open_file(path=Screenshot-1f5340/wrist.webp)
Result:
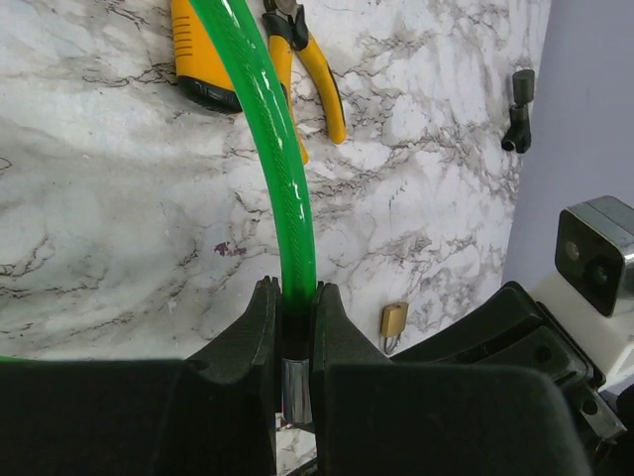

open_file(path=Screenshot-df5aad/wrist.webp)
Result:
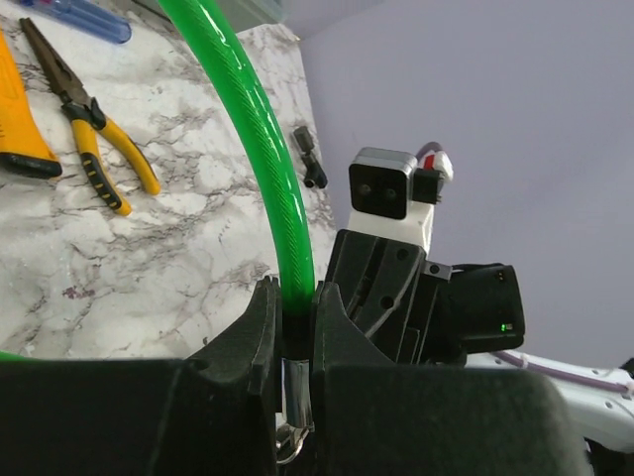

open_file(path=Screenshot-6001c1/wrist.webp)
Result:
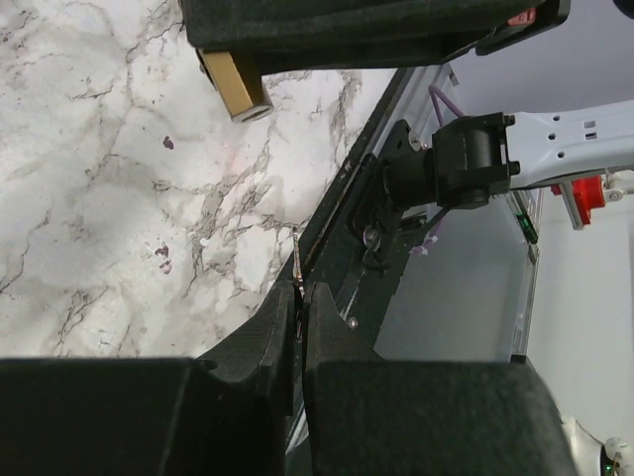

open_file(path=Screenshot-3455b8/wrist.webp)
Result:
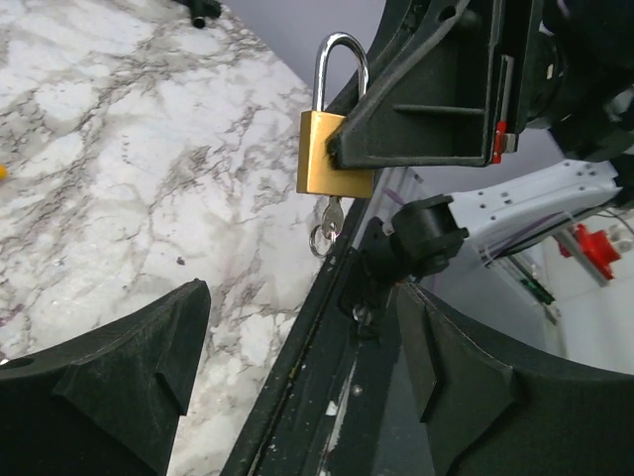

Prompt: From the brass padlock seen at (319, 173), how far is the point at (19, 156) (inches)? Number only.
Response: 13.1

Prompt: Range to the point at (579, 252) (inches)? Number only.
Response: 49.4

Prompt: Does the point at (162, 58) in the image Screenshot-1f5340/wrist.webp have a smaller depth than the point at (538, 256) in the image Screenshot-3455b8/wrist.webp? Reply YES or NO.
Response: YES

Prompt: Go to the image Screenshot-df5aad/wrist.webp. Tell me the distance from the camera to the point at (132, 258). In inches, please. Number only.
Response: 13.6

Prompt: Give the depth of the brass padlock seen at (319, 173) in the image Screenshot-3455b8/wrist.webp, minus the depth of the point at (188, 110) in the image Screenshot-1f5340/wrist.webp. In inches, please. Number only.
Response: -2.9

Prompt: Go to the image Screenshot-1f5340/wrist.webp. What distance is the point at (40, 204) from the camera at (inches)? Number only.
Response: 7.0

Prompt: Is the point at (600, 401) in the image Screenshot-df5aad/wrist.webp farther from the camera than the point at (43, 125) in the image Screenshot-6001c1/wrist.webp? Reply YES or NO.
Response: YES

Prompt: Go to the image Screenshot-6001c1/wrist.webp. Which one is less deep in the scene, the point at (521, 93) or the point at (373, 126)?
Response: point at (373, 126)

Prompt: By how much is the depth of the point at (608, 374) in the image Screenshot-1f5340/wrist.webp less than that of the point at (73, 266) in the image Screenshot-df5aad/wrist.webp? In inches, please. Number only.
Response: 5.1

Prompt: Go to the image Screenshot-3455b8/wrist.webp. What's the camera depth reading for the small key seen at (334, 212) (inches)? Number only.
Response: 6.4

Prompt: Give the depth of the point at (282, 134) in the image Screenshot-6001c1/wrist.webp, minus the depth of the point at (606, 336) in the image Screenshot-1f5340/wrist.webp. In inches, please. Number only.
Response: 7.7

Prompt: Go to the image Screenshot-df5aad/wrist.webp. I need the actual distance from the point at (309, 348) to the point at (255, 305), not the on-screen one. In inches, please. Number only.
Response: 1.3

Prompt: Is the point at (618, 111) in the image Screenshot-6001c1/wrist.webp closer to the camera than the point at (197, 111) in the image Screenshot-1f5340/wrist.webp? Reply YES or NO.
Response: NO

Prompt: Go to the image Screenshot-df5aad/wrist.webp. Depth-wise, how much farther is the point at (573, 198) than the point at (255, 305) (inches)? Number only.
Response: 22.7

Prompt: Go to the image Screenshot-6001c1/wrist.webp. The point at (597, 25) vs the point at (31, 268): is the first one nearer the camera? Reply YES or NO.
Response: NO

